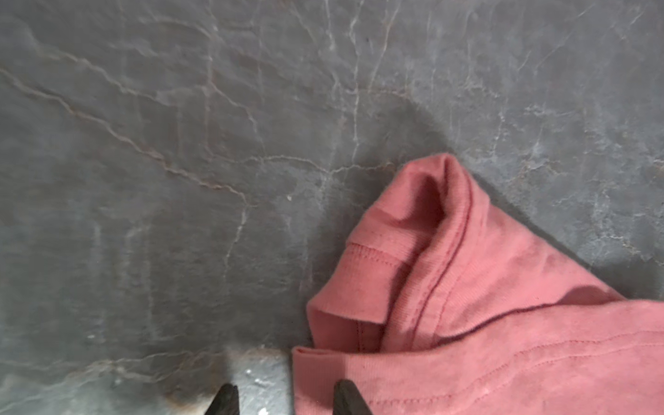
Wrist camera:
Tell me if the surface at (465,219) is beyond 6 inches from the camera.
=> no
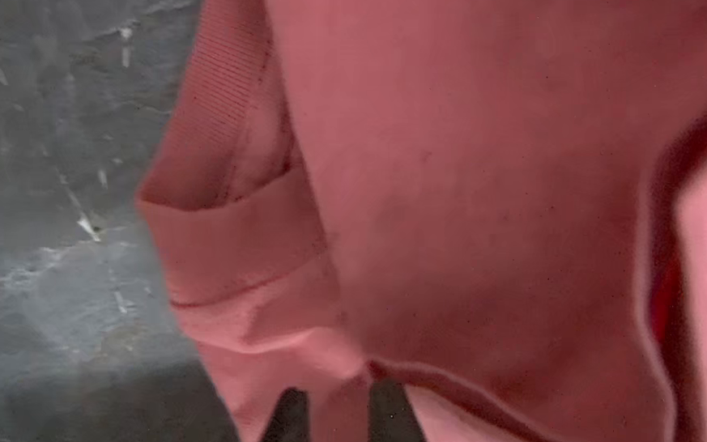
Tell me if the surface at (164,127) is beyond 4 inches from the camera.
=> yes
